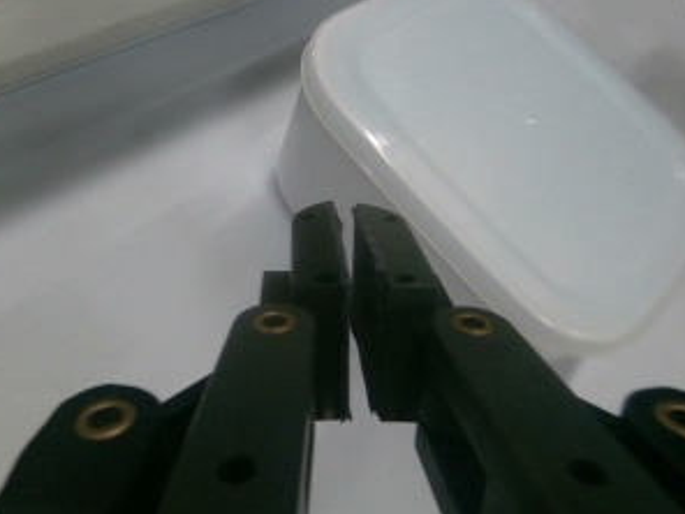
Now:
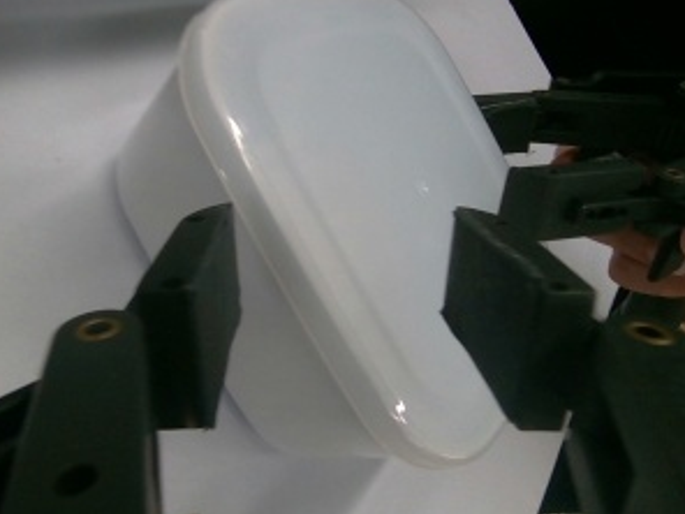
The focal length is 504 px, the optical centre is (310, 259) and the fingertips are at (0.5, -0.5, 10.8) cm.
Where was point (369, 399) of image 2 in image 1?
[517, 312]
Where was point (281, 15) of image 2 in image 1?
[373, 19]
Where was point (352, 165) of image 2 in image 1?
[461, 122]
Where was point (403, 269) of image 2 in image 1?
[524, 197]
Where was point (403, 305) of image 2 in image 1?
[527, 224]
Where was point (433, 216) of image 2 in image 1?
[545, 141]
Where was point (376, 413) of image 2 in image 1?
[528, 323]
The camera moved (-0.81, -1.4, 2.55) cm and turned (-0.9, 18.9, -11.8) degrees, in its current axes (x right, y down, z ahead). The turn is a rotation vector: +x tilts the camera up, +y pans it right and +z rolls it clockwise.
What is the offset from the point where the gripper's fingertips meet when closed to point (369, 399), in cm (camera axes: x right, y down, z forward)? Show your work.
Match in image 1: (517, 312)
Lens distortion: small
With the camera's turn undone = (517, 312) rotated by (0.9, -18.9, 11.8) degrees = (328, 322)
Shift in y = 322 - 399 = -77 px
Pixels from centre = 322 - 259 = 63 px
Depth = (focal length * move down - pixels from centre * move ahead) / shift = (504 * (-1.4) - 63 * 2.55) / (-77) = (-705.6 - 160.65) / (-77) = -866.25 / (-77) = 11.2 cm
Right of the camera = (x - centre x) * depth / focal length = (369 - 310) * 11.2 / 504 = 1.3 cm
Down from the camera = (y - centre y) * depth / focal length = (399 - 259) * 11.2 / 504 = 3.1 cm
Offset = (right, down, depth) - fingertips = (1.3, 3.1, 11.2) - (0.5, -0.5, 10.8) = (0.8, 3.6, 0.4) cm
Between the fingers? no
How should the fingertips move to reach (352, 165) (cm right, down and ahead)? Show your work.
Match in image 1: (461, 122)
Lens distortion: small
With the camera's turn undone = (461, 122) rotated by (0.9, -18.9, 11.8) degrees = (316, 136)
Shift in x = 316 - 352 = -36 px
Pixels from centre = 316 - 310 = 6 px
Depth = (focal length * move right - pixels from centre * move ahead) / shift = (504 * (-0.81) - 6 * 2.55) / (-36) = (-408.24 - 15.3) / (-36) = -423.54 / (-36) = 11.8 cm
Right of the camera = (x - centre x) * depth / focal length = (352 - 310) * 11.8 / 504 = 1.0 cm
Down from the camera = (y - centre y) * depth / focal length = (165 - 259) * 11.8 / 504 = -2.2 cm
Offset = (right, down, depth) - fingertips = (1.0, -2.2, 11.8) - (0.5, -0.5, 10.8) = (0.5, -1.7, 1.0) cm
Between the fingers? no
